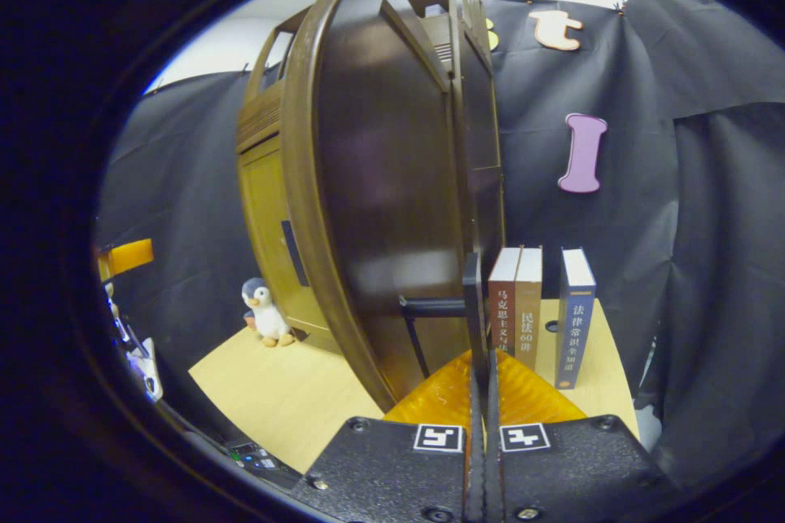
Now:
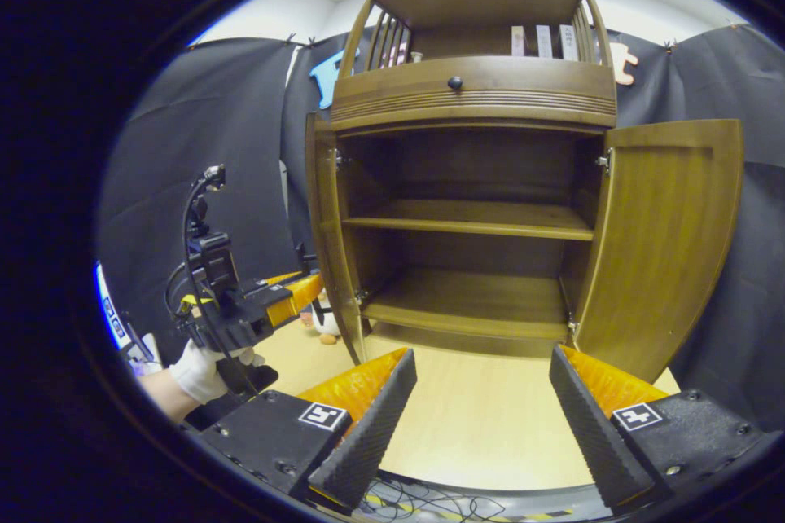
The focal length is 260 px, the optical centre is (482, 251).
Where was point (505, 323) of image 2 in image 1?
hidden
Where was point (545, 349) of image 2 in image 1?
[469, 361]
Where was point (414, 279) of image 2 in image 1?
hidden
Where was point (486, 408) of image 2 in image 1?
hidden
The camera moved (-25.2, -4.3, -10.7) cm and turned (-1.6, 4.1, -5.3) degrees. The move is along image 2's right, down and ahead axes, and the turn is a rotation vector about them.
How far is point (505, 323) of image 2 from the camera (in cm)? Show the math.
Match in image 1: hidden, so can't triangulate
Depth ≈ 57.5 cm
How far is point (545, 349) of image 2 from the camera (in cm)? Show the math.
Match in image 1: (469, 361)
Lens distortion: too large to triangulate
Depth ≈ 62.1 cm
